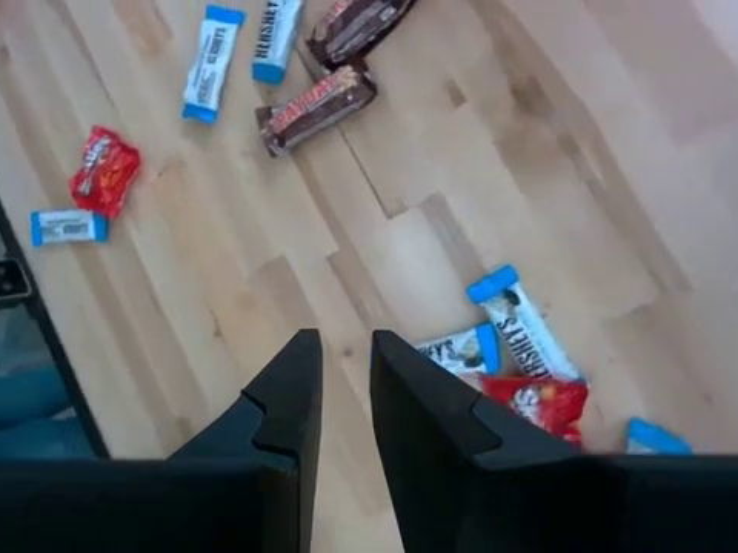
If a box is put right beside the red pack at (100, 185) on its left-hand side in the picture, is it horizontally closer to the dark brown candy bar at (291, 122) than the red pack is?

No

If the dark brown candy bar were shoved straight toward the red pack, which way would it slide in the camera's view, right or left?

Left

